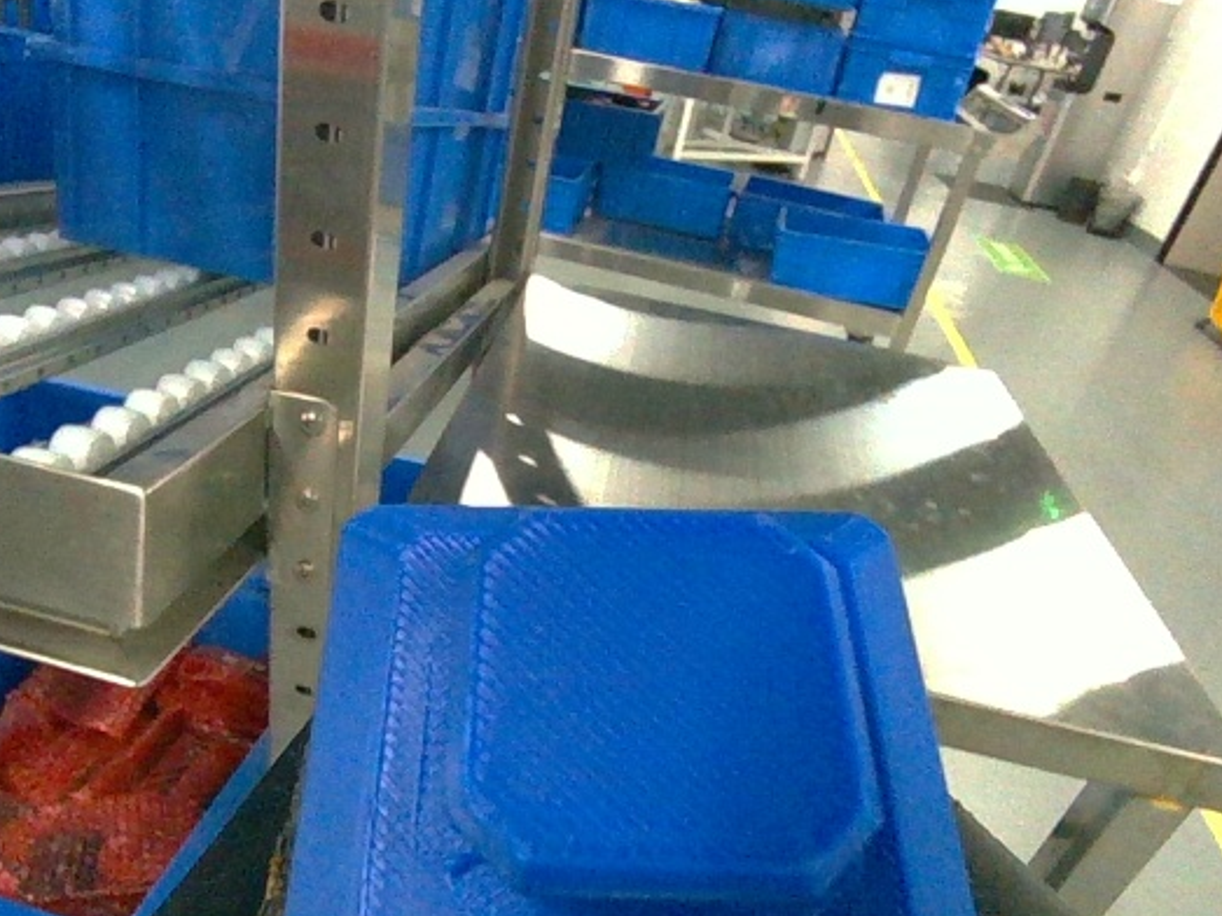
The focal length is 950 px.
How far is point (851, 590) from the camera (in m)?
0.069
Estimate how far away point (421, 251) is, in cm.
94.9
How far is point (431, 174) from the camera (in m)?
0.907
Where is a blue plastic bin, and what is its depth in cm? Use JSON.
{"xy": [568, 844], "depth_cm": 5.8}
